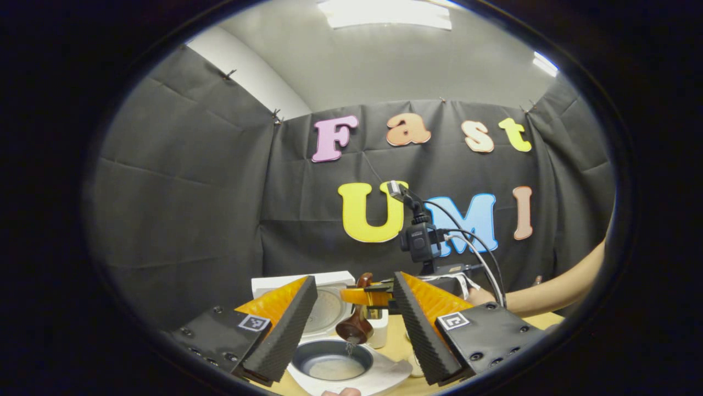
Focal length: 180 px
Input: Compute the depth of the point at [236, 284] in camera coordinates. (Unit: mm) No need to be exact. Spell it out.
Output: five hundred thirty-three millimetres
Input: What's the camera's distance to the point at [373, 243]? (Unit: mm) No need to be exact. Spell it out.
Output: five hundred seventy-three millimetres
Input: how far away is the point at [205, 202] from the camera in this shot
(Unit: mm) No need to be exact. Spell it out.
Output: four hundred eighty millimetres
